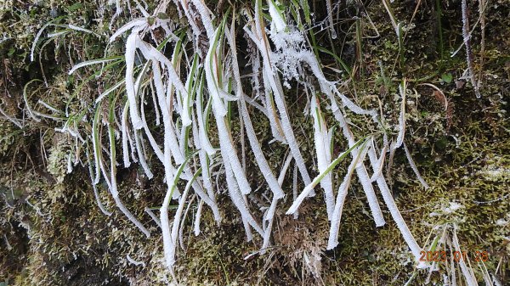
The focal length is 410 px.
What depth does the camera see the frozen grass blade @ (320, 178) at? Round it.
20 inches
